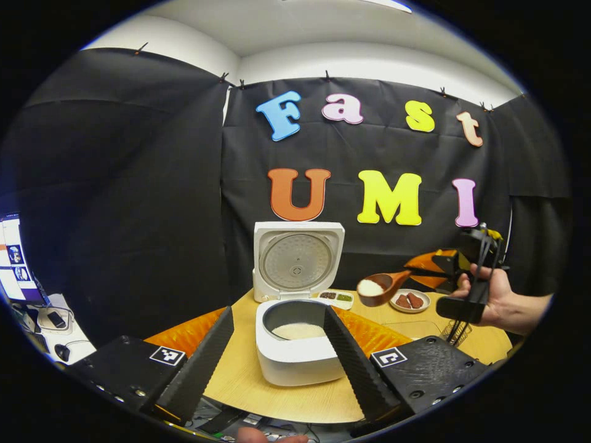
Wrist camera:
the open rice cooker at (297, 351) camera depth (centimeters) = 28.5
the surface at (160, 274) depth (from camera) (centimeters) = 66.1
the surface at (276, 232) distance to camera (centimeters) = 44.2
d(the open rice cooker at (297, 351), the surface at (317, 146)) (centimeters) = 93.6
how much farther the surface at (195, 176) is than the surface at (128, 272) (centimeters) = 27.5
